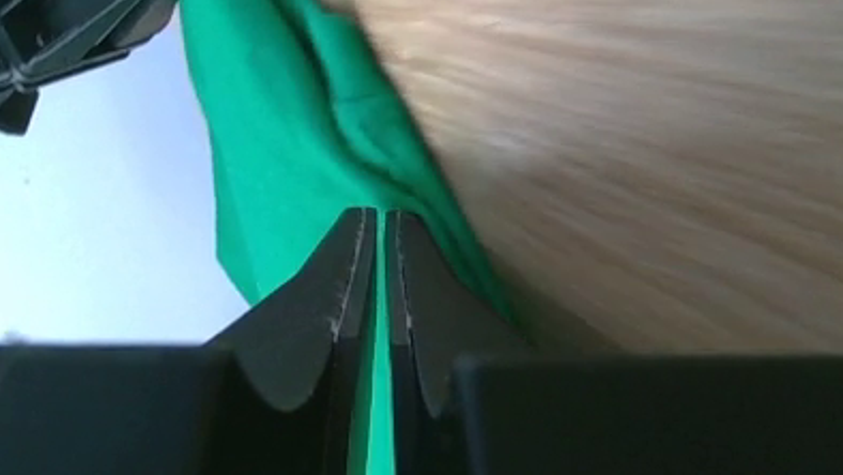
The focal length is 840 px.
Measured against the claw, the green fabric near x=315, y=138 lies left.
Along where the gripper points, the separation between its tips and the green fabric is 2 centimeters.
